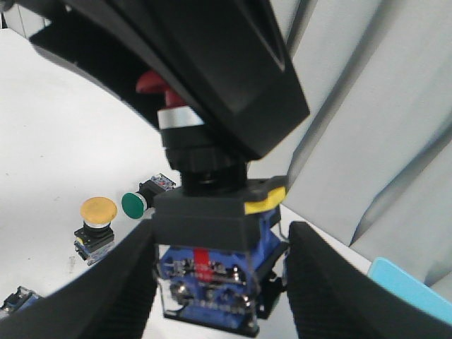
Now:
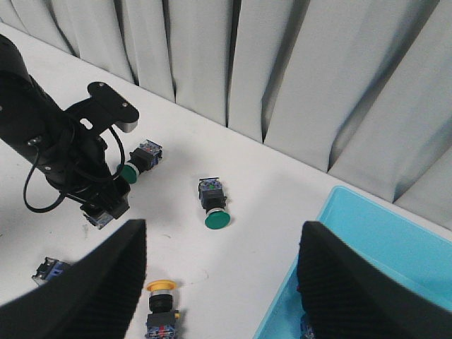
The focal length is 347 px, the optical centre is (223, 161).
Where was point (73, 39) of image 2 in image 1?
hidden
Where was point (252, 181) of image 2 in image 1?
hidden
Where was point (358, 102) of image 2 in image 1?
[402, 170]
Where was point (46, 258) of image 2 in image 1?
[20, 287]
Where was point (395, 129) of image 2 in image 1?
[444, 204]
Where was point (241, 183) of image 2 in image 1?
hidden
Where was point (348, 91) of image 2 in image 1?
[397, 154]
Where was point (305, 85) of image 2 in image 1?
[349, 142]
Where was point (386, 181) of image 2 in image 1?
[419, 264]
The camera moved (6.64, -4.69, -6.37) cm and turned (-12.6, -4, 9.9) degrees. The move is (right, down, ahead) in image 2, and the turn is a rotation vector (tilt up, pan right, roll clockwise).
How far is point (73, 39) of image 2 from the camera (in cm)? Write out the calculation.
Same point in image 1: hidden, so can't triangulate
Estimated depth ≈ 73.2 cm
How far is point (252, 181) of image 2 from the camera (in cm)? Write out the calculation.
Same point in image 1: hidden, so can't triangulate
Estimated depth ≈ 59.4 cm
